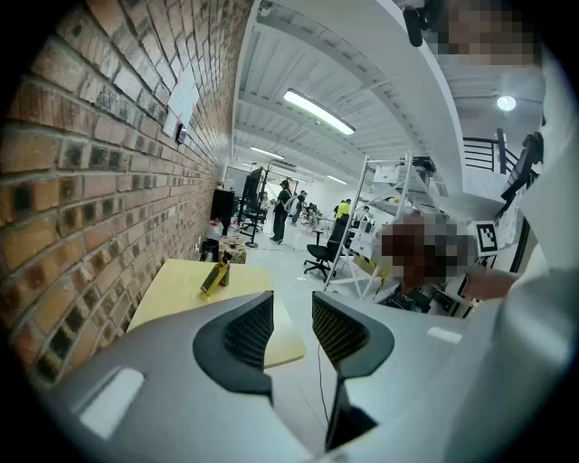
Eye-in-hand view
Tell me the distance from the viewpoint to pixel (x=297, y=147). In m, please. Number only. 3.90
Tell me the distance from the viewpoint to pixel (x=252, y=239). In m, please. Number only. 2.98
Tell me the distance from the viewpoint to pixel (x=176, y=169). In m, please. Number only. 0.60
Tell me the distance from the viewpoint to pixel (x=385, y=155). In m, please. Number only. 2.82
